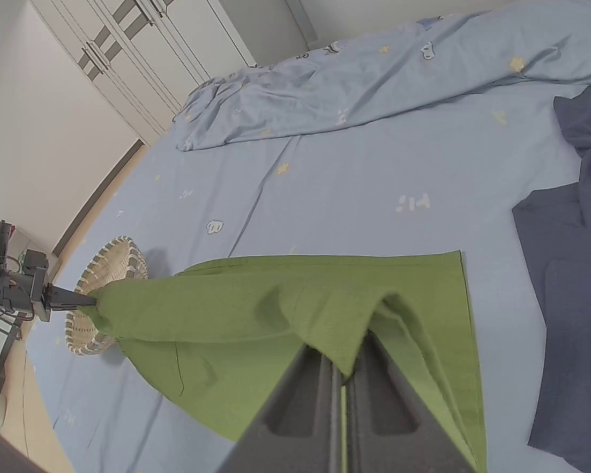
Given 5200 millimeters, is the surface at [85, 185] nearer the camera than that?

yes

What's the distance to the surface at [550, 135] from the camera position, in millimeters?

Roughly 296 millimeters from the viewpoint.

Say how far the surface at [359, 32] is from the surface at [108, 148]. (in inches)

Somewhere around 132.9 inches.

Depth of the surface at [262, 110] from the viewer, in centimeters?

73.0 centimeters or so.

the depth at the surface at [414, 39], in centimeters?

Approximately 51.7 centimeters.

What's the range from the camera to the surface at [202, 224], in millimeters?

Depth: 622 millimeters.

